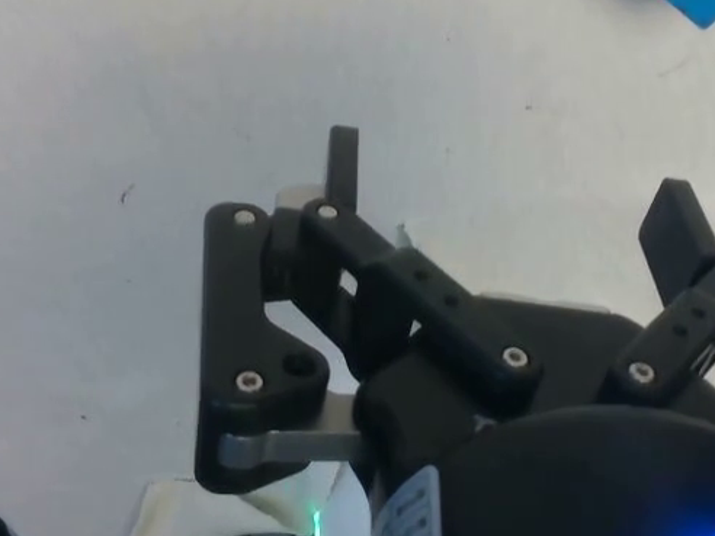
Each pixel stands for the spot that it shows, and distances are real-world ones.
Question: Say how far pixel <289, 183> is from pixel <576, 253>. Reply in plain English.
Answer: My estimate is 7.0 inches.

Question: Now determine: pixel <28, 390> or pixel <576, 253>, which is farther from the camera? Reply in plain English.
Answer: pixel <28, 390>

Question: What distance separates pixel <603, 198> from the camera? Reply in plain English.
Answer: Around 19.8 inches.

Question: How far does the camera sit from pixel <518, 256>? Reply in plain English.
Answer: That's 21.0 inches.

